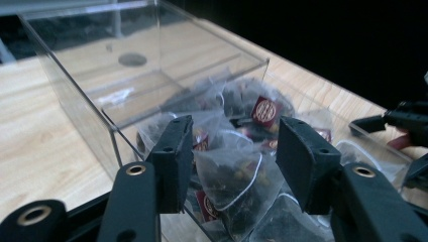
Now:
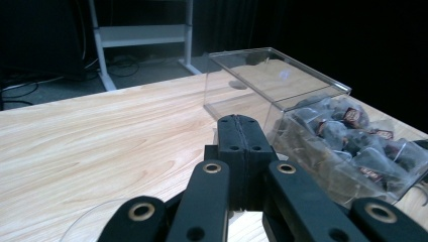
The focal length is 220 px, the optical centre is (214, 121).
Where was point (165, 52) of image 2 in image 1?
hidden
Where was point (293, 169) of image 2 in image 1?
on the gripper
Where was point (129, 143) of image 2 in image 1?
out of view
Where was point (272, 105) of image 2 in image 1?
[99, 115]
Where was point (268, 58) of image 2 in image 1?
[158, 17]
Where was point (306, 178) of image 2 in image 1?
on the gripper
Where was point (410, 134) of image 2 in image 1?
[353, 107]
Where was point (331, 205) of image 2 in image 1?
on the gripper
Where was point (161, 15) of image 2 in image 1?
out of view
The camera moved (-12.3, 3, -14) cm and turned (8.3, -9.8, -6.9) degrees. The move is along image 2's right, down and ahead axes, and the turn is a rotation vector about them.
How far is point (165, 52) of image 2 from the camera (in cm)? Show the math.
Same point in image 1: hidden, so can't triangulate
Depth ≈ 223.7 cm
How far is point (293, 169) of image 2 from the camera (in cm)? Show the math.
Same point in image 1: it moves with the camera, so can't triangulate
Depth ≈ 7.4 cm
